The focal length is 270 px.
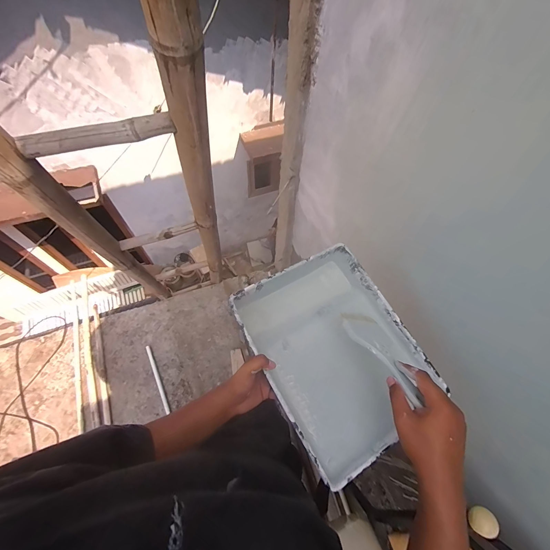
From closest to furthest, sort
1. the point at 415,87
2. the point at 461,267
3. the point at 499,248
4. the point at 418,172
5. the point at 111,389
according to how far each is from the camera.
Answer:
the point at 415,87 < the point at 418,172 < the point at 499,248 < the point at 461,267 < the point at 111,389

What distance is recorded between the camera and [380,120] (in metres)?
0.554

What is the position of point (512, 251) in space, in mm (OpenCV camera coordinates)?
(511, -51, 580)

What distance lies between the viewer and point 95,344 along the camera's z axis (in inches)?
60.48

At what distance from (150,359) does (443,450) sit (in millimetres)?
1506

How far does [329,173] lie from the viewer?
0.833 meters

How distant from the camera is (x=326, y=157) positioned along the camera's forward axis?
0.813m

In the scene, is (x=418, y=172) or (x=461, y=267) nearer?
(x=418, y=172)

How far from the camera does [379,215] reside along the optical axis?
2.274ft

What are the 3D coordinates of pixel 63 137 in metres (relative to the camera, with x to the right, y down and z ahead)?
(-0.365, -0.237, 0.464)

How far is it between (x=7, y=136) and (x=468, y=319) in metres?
0.983

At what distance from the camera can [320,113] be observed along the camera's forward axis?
0.767 meters

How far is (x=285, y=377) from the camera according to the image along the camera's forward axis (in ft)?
1.666

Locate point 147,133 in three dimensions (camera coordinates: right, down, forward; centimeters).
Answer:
(-23.8, -26.3, 50.1)

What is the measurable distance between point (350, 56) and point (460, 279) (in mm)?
576

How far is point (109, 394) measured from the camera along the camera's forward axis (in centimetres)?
139.7

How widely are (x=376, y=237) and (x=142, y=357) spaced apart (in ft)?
4.606

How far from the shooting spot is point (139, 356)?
151.2 centimetres

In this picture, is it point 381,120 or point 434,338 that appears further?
point 434,338

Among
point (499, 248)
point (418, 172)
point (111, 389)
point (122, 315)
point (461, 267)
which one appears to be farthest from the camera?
point (122, 315)

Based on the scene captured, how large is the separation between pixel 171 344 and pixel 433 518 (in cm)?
148.9

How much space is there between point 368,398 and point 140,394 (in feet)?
4.358
